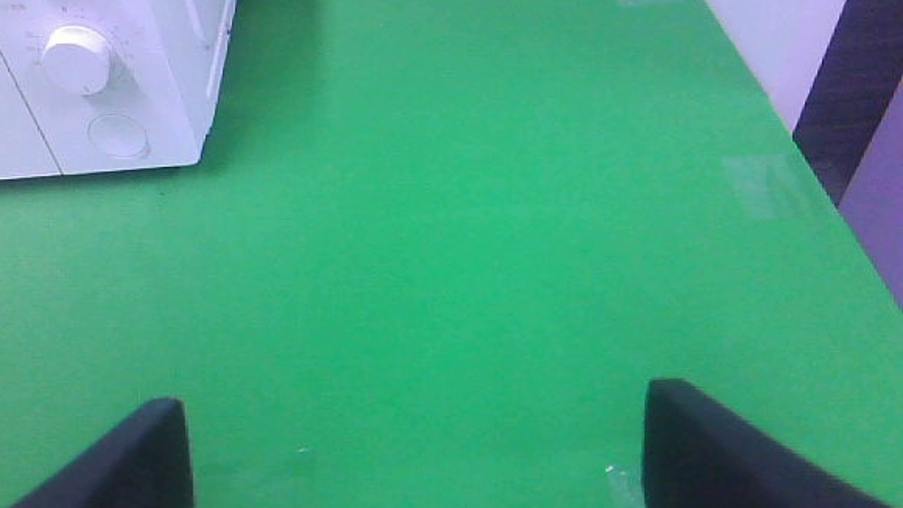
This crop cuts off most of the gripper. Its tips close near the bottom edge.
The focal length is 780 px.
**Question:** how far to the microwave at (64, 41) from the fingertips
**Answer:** Close to 39.8 centimetres.

